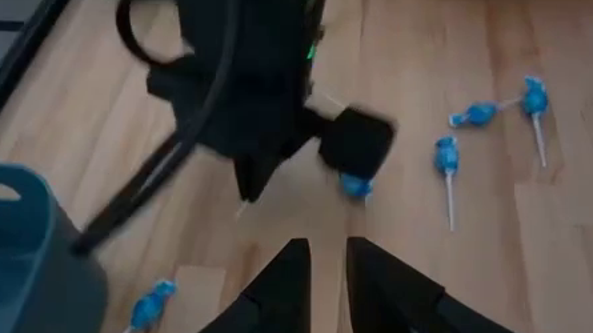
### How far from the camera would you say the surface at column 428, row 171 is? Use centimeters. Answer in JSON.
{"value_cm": 38.6}

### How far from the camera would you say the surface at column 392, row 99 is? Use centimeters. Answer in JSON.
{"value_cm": 43.5}

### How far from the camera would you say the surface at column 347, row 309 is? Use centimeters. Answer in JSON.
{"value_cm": 32.4}

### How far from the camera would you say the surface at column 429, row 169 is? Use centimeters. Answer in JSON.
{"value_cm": 38.7}

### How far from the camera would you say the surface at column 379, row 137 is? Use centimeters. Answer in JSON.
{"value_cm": 28.1}

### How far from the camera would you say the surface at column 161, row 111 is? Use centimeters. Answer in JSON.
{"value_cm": 44.9}

